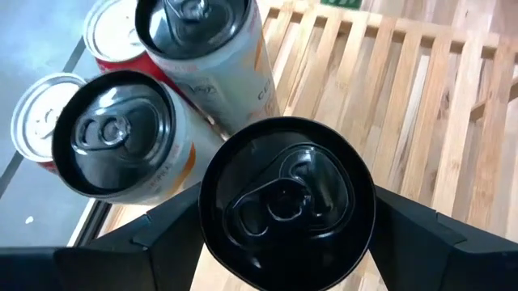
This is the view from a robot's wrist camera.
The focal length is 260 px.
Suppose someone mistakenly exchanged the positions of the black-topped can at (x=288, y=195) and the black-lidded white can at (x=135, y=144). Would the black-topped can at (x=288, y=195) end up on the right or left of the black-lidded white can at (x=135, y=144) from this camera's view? left
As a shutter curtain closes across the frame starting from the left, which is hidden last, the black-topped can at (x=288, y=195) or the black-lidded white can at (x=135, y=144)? the black-topped can
